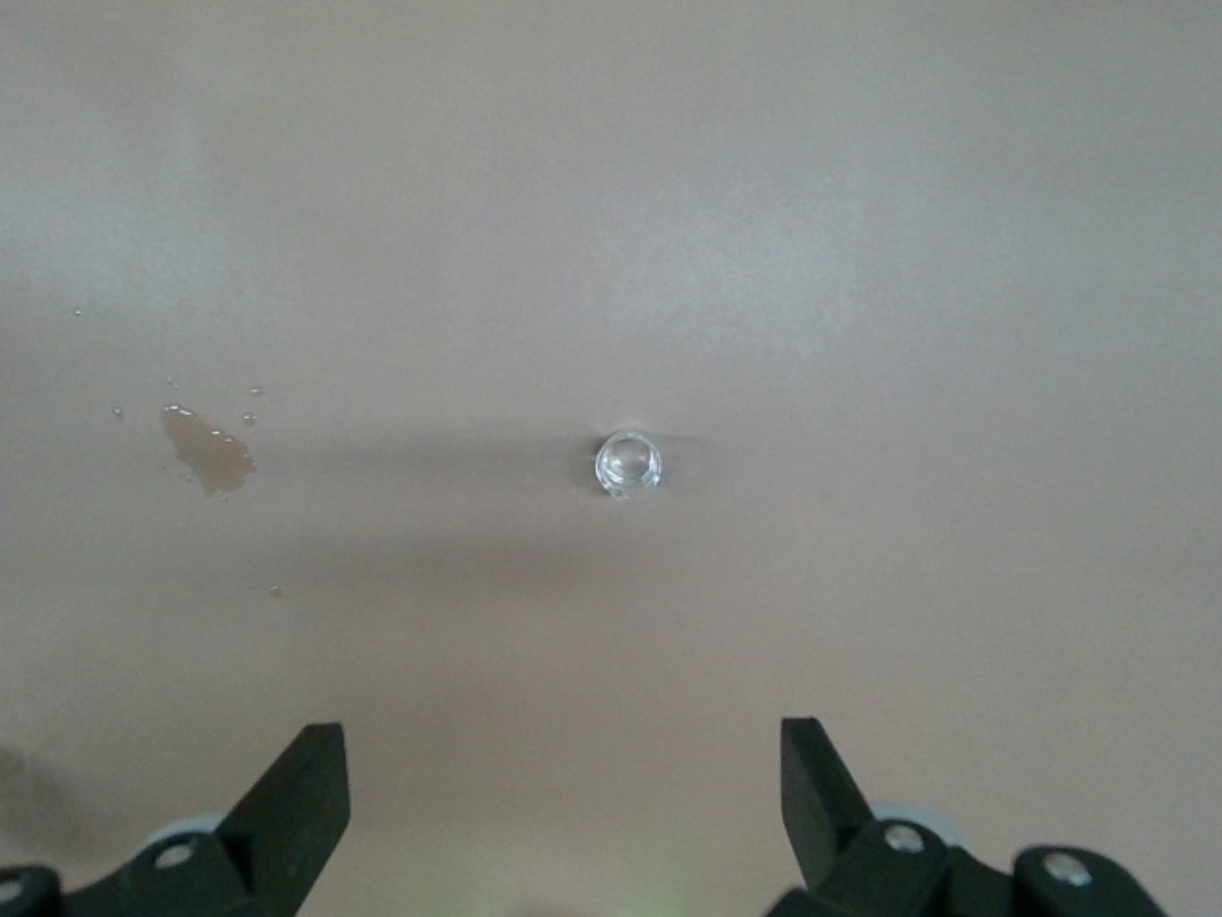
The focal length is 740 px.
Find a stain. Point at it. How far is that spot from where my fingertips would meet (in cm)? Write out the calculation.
Where the fingertips would meet: at (566, 731), depth ~ 16.4 cm
Stain: at (218, 457), depth ~ 63.5 cm
Forward = object depth - fingertip depth = 63.5 - 16.4 = 47.1 cm
Right of the fingertips ~ -33.2 cm
Down from the fingertips ~ -6.4 cm
Distance = sqrt(forward**2 + right**2 + down**2) = sqrt(47.1**2 + (-33.2)**2 + (-6.4)**2) = 58.0 cm
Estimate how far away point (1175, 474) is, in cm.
62.2
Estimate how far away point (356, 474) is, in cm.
63.5
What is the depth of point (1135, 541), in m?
0.633
